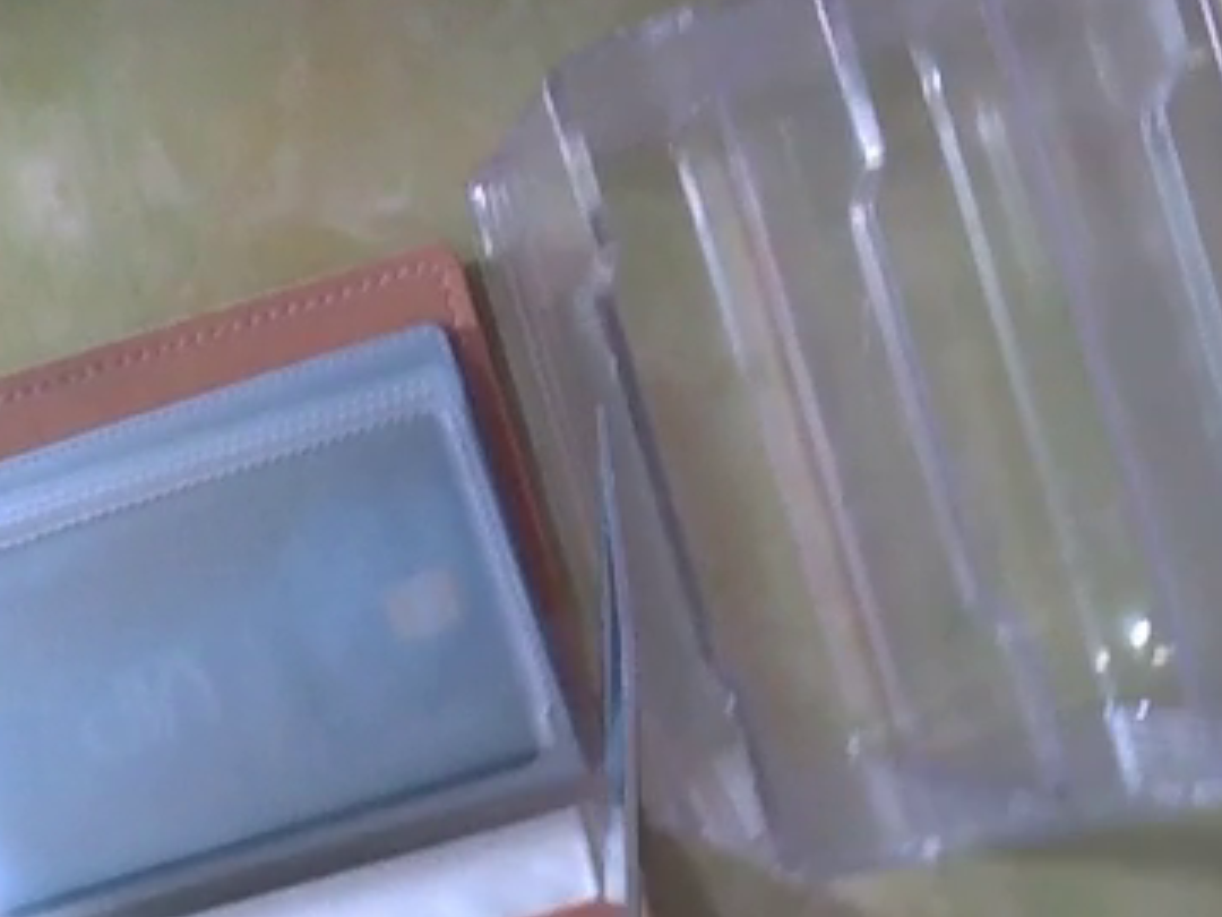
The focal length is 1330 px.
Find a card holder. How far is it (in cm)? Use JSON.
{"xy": [212, 646], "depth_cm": 19.1}
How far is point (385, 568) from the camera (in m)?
0.191
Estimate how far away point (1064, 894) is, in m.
0.201
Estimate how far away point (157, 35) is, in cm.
20.5
